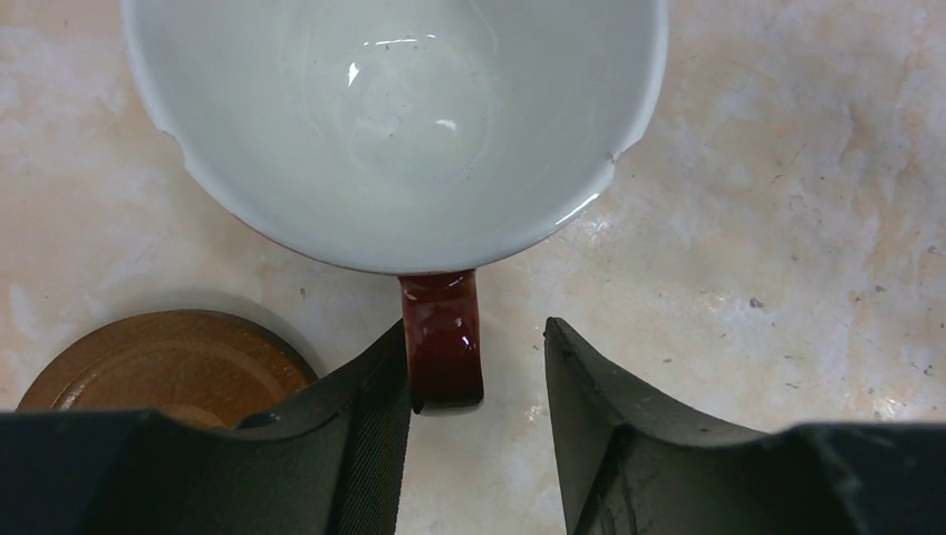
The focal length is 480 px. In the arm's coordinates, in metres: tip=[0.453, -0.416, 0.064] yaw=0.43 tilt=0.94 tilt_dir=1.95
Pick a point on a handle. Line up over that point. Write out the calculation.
Handle: pixel (438, 295)
Where the gripper would land: (475, 324)
Gap right in the picture ≈ -0.012 m
Gap up in the picture ≈ 0.010 m
Picture right, in the arm's axes = (cos(yaw), sin(yaw)) = (cos(0.43), sin(0.43)) = (0.909, 0.417)
Picture up, in the arm's axes = (-sin(yaw), cos(yaw)) = (-0.417, 0.909)
Move = gap right × picture right + gap up × picture up = -0.012 × (0.909, 0.417) + 0.010 × (-0.417, 0.909) = (-0.015, 0.004) m
Goal = tip + move = (0.453, -0.416) + (-0.015, 0.004) = (0.438, -0.412) m
Length of the move = √((-0.015)² + 0.004²) = 0.016 m
Lined up to begin with (within 0.02 m)? 0.016 < 0.02, so yes
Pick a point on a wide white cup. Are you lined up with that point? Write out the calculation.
Wide white cup: pixel (405, 130)
Where the gripper would land: (475, 324)
Gap right in the picture ≈ -0.024 m
Gap up in the picture ≈ 0.061 m
Picture right, in the arm's axes = (cos(yaw), sin(yaw)) = (cos(0.43), sin(0.43)) = (0.909, 0.417)
Picture up, in the arm's axes = (-sin(yaw), cos(yaw)) = (-0.417, 0.909)
Move = gap right × picture right + gap up × picture up = -0.024 × (0.909, 0.417) + 0.061 × (-0.417, 0.909) = (-0.047, 0.045) m
Goal = tip + move = (0.453, -0.416) + (-0.047, 0.045) = (0.406, -0.371) m
Length of the move = √((-0.047)² + 0.045²) = 0.065 m
Lined up (within 0.02 m)? 0.065 ≥ 0.02, so no
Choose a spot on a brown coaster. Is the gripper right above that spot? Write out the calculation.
Brown coaster: pixel (192, 362)
Where the gripper would land: (475, 324)
Gap right in the picture ≈ -0.101 m
Gap up in the picture ≈ -0.013 m
Picture right, in the arm's axes = (cos(yaw), sin(yaw)) = (cos(0.43), sin(0.43)) = (0.909, 0.417)
Picture up, in the arm's axes = (-sin(yaw), cos(yaw)) = (-0.417, 0.909)
Move = gap right × picture right + gap up × picture up = -0.101 × (0.909, 0.417) + (-0.013) × (-0.417, 0.909) = (-0.086, -0.054) m
Goal = tip + move = (0.453, -0.416) + (-0.086, -0.054) = (0.367, -0.470) m
Length of the move = √((-0.086)² + (-0.054)²) = 0.102 m
Lined up (within 0.02 m)? 0.102 ≥ 0.02, so no
